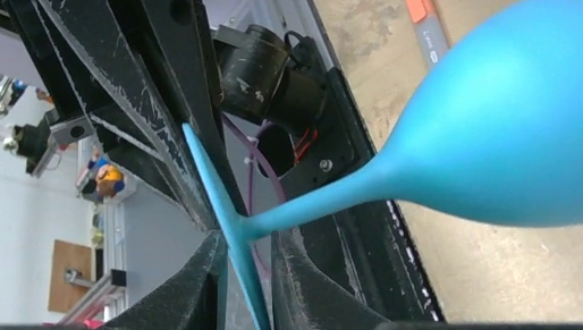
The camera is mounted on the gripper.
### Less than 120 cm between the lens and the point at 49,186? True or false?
false

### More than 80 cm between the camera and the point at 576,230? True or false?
false

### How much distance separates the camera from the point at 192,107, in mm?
167 mm

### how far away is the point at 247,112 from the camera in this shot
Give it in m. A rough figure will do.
0.48 m

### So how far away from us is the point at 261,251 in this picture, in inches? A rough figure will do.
22 in

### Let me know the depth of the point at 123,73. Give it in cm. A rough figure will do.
16 cm

